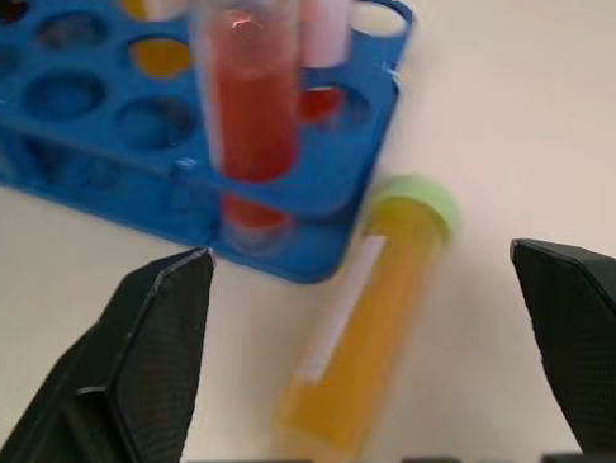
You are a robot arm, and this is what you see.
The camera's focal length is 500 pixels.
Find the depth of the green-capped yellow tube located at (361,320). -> About 15.0 cm
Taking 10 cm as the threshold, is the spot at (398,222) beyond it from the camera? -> Yes
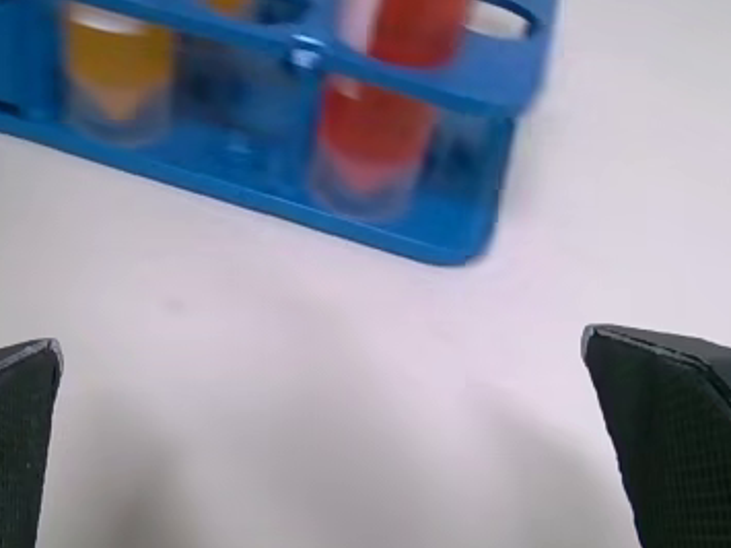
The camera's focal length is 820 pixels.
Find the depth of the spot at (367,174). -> About 20.3 cm
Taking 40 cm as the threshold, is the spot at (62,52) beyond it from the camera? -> No
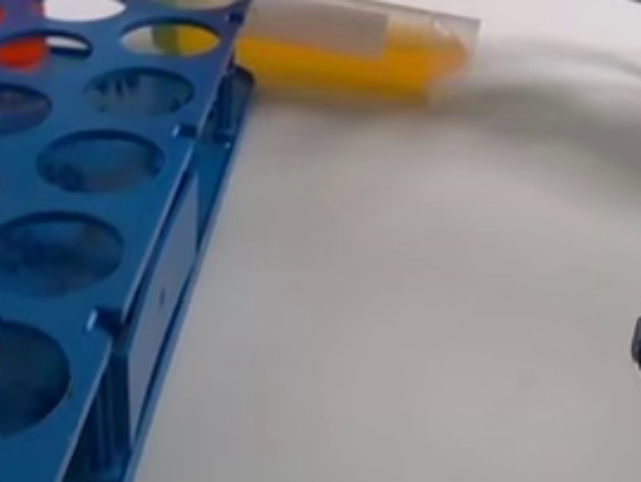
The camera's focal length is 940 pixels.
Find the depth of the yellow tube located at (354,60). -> About 34.3 cm
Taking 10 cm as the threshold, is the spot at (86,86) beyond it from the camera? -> Yes
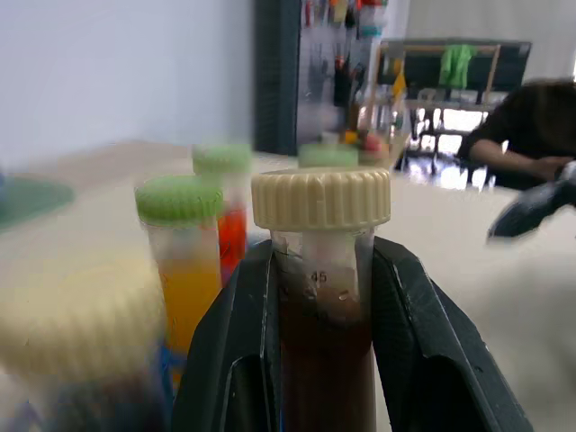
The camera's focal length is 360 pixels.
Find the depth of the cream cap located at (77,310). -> About 7.3 cm
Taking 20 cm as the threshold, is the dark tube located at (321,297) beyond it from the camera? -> No
